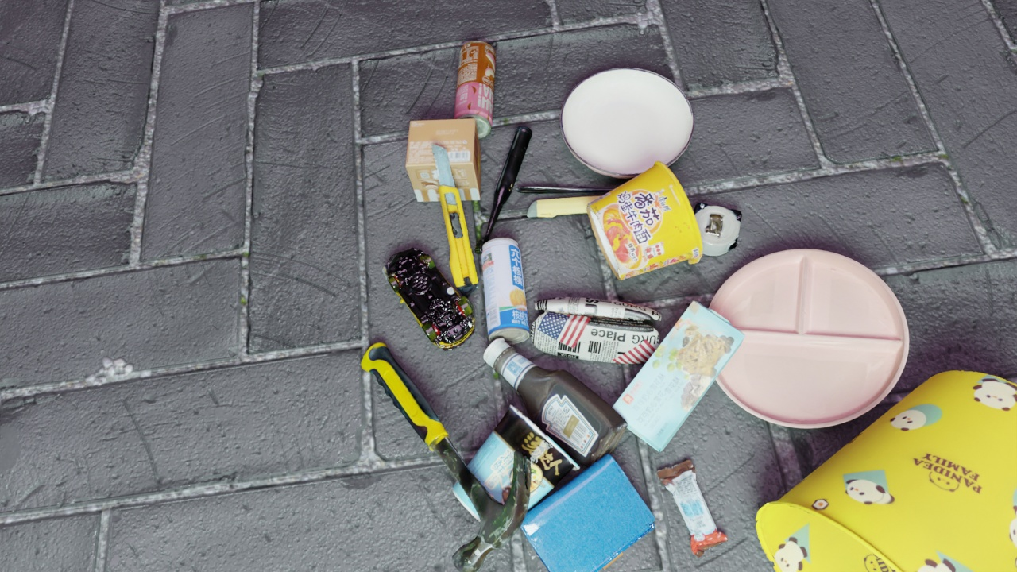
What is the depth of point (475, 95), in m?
1.074
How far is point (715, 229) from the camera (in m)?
0.969
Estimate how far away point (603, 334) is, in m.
0.891
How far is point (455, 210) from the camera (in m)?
0.965
